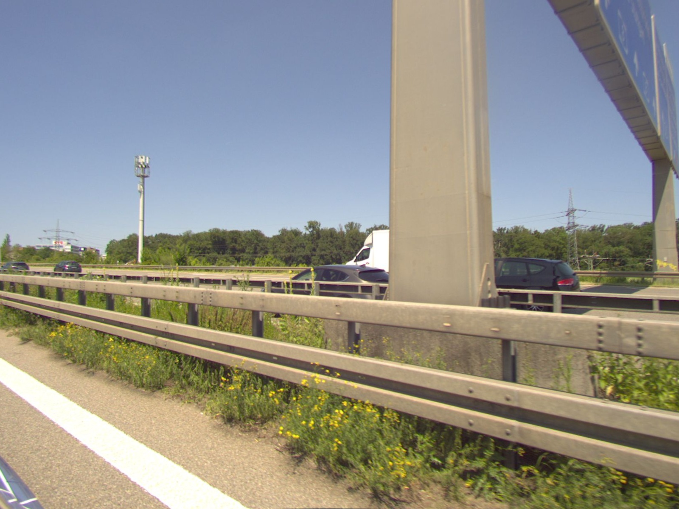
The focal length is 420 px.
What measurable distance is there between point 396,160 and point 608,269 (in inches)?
889

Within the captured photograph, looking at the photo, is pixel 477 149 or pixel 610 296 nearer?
pixel 477 149

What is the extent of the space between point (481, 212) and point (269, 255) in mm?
47218

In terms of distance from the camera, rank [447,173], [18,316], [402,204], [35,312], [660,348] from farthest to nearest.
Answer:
1. [18,316]
2. [35,312]
3. [402,204]
4. [447,173]
5. [660,348]

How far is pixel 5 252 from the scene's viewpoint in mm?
63716

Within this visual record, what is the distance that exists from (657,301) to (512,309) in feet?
9.92

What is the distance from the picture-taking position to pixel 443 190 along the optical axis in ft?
14.5

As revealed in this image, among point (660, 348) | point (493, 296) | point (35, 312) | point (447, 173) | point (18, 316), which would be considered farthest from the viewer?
point (18, 316)

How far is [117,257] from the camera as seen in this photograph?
71147mm

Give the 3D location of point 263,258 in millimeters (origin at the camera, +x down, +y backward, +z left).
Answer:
(441, -50017, 8970)

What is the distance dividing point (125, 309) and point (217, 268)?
1447 inches

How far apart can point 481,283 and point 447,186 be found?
1018 mm

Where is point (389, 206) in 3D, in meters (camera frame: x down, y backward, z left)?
(-0.55, -4.92, -0.58)

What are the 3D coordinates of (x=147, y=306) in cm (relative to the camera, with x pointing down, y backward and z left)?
(111, -932, 427)

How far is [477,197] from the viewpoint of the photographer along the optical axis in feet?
13.7

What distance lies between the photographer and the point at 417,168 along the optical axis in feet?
15.1

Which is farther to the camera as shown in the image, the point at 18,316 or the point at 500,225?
the point at 500,225

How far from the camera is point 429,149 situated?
452 centimetres

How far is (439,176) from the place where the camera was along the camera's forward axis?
14.5 feet

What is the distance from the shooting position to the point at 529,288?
11.5m

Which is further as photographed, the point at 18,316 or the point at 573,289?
the point at 18,316

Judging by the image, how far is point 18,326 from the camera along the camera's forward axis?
9031mm

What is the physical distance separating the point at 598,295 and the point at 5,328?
11.1m
